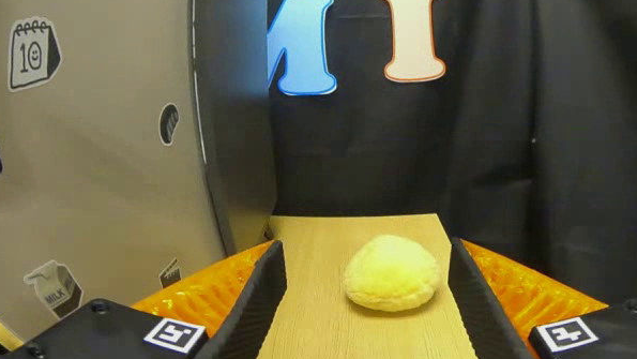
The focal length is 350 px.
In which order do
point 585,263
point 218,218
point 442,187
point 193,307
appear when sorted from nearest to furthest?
1. point 193,307
2. point 218,218
3. point 585,263
4. point 442,187

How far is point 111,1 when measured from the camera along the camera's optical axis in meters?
0.192

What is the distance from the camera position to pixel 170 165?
322mm

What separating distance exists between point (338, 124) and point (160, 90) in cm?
60.2

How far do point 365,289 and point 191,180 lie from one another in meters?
0.304

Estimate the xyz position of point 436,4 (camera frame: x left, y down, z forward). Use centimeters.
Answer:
(-27.9, -47.2, 71.6)

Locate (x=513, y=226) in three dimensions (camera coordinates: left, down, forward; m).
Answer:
(-0.549, 0.170, 0.895)

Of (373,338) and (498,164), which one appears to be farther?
(498,164)

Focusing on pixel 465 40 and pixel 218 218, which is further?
pixel 465 40

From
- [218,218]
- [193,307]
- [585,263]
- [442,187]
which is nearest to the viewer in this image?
[193,307]

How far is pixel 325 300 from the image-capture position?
0.548 m

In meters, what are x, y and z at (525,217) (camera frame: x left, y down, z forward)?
(-0.573, 0.138, 0.869)

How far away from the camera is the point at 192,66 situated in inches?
13.31

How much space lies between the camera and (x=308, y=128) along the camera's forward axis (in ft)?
2.816

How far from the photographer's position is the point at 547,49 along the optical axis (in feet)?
2.044

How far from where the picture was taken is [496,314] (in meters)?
0.088

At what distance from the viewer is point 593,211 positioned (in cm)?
63.7

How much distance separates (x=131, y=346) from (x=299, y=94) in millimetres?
802

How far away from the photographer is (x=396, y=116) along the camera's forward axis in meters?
0.836

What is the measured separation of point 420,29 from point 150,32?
0.681 meters

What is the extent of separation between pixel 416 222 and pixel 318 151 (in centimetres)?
31.3

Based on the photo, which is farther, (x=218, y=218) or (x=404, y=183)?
(x=404, y=183)

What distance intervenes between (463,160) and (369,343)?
0.615 meters
